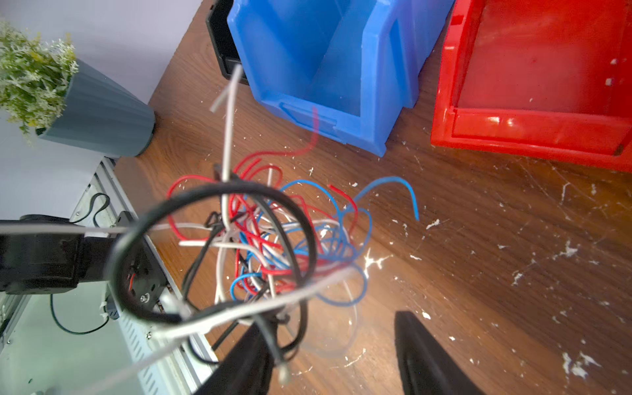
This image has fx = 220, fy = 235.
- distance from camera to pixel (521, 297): 6.4in
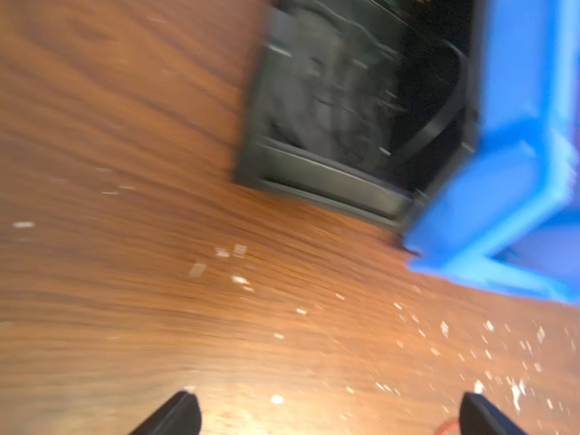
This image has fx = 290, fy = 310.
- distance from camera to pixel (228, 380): 6.7in
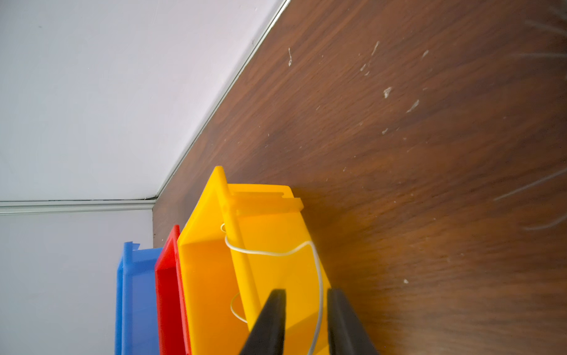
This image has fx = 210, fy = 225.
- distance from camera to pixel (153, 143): 20.1in
